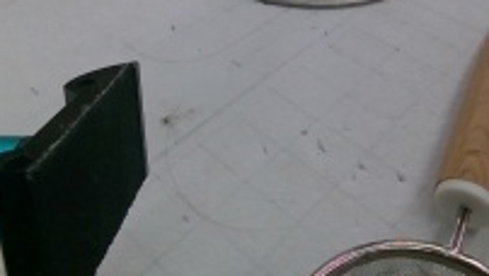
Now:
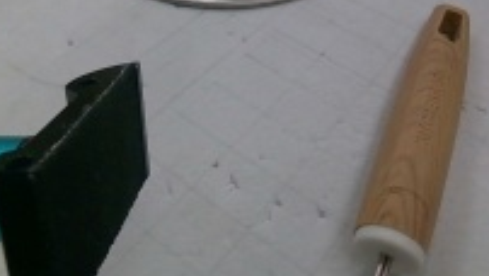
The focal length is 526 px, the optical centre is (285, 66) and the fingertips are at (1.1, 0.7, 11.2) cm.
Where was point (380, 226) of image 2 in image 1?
[461, 179]
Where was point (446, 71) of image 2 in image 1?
out of view
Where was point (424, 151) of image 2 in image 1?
out of view
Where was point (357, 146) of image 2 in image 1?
[431, 125]
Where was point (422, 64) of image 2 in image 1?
out of view
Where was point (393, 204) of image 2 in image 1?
[472, 163]
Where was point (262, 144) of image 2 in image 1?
[345, 118]
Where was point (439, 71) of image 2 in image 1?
out of view
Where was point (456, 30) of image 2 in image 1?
out of view
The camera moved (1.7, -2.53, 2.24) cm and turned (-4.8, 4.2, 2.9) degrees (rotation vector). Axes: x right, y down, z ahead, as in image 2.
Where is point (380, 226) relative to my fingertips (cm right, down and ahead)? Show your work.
Same point in image 1: (461, 179)
Lens distortion: small
Corrected for the turn = (461, 179) rotated by (4.8, -4.2, -2.9) degrees = (421, 124)
Shift in y = 124 - 226 = -102 px
Pixels from centre = 124 - 66 = 58 px
Depth = (focal length * move down - pixels from centre * move ahead) / shift = (526 * (-2.53) - 58 * 2.24) / (-102) = (-1330.78 - 129.92) / (-102) = -1460.7 / (-102) = 14.3 cm
Right of the camera = (x - centre x) * depth / focal length = (380 - 285) * 14.3 / 526 = 2.6 cm
Down from the camera = (y - centre y) * depth / focal length = (226 - 66) * 14.3 / 526 = 4.3 cm
From the fingertips = (right, down, depth) - fingertips = (2.6, 4.3, 14.3) - (1.1, 0.7, 11.2) = (1.5, 3.6, 3.1) cm
Between the fingers? no
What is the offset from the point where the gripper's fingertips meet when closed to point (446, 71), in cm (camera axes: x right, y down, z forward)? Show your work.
Same point in image 1: out of view, so can't triangulate
Depth: about 19.3 cm
Right of the camera = (x - centre x) * depth / focal length = (446 - 285) * 19.3 / 526 = 5.9 cm
Down from the camera = (y - centre y) * depth / focal length = (71 - 66) * 19.3 / 526 = 0.2 cm
From the fingertips = (right, down, depth) - fingertips = (5.9, 0.2, 19.3) - (1.1, 0.7, 11.2) = (4.8, -0.5, 8.1) cm
Between the fingers? no
